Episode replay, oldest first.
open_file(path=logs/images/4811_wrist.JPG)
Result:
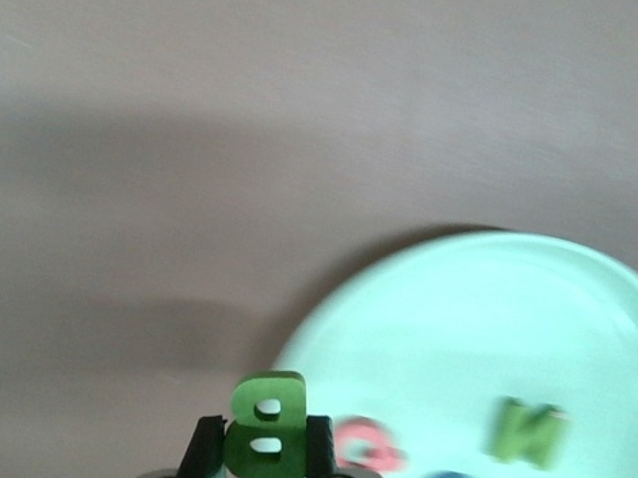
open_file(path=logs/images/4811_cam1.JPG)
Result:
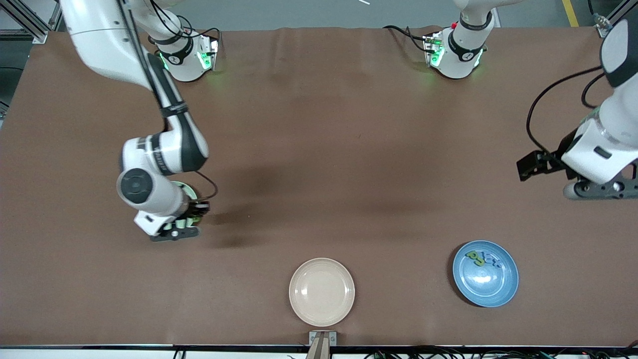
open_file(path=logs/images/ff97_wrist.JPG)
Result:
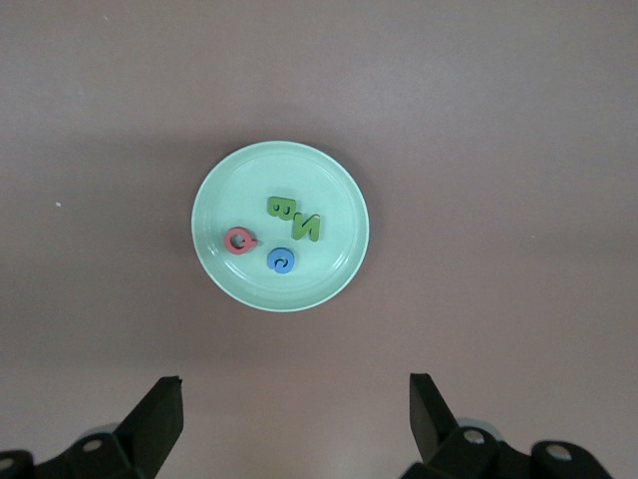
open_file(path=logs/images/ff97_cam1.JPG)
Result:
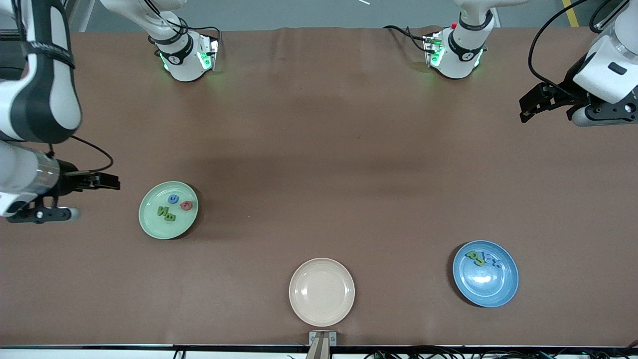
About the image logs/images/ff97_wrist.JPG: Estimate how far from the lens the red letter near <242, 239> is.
Measured from the camera, the red letter near <242, 239> is 0.458 m away.
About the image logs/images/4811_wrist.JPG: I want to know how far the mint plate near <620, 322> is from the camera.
The mint plate near <620, 322> has a depth from the camera of 0.241 m.
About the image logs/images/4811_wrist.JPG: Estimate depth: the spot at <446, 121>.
The photo places the spot at <446, 121> at a depth of 0.228 m.
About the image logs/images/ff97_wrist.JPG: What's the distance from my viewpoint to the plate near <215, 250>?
The z-distance from the camera to the plate near <215, 250> is 0.451 m.
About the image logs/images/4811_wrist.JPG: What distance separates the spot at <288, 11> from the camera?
The photo places the spot at <288, 11> at a depth of 0.215 m.
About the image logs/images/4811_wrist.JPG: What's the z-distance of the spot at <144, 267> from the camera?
Looking through the camera, the spot at <144, 267> is about 0.229 m away.
